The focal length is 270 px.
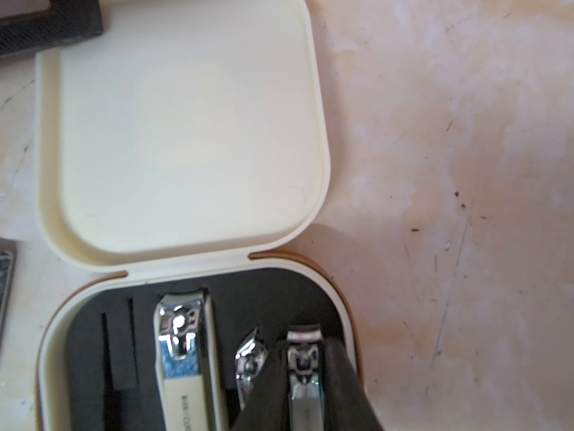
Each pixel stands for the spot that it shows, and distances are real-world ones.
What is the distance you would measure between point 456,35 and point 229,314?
0.485ft

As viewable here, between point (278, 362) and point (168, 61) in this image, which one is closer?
point (278, 362)

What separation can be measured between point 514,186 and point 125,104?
16.9 cm

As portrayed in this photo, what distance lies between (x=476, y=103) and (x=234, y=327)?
0.443 ft

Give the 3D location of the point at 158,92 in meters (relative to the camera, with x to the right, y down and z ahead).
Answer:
(-0.053, -0.047, 0.113)

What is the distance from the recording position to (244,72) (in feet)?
0.37

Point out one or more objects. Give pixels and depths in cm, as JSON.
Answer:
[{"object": "small clipper", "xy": [305, 395], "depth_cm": 8.7}, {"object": "slant-tip clipper", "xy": [248, 363], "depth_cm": 10.0}, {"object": "large clipper", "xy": [186, 363], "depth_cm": 9.7}, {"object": "open cream case", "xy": [186, 114], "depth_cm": 11.2}]

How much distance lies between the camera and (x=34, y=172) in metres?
0.12

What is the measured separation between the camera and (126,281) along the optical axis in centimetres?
10.2

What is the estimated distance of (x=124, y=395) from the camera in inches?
4.02

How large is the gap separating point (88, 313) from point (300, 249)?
81 millimetres

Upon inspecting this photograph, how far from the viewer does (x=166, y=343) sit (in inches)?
3.81

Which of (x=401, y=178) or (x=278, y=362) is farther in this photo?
(x=401, y=178)

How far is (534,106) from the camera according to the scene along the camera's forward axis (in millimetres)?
114

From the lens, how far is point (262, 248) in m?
0.10

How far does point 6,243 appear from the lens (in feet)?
0.38

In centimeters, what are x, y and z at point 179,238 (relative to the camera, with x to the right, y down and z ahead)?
(-4.3, 0.9, 11.1)
